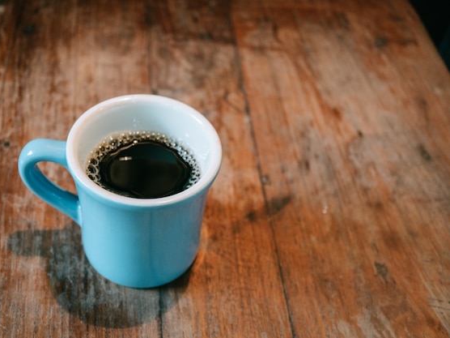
<question>In this picture, how far from the camera is the mug handle?
A: 3689 mm
B: 446 mm
C: 902 mm
D: 1824 mm</question>
<answer>B</answer>
<question>i need the depth for the blue ceramic mug
A: 410 mm
B: 721 mm</question>
<answer>A</answer>
<question>How far away from the viewer does the mug rim sit?
A: 203 mm
B: 398 mm
C: 104 mm</question>
<answer>B</answer>
<question>Does the camera see the spot at pixel (174,179) at a greater distance than the spot at pixel (422,104)?
A: Yes
B: No</question>
<answer>B</answer>
<question>What distance separates the spot at pixel (225,251) from the camera?
A: 232 mm
B: 112 mm
C: 483 mm
D: 54 mm</question>
<answer>C</answer>
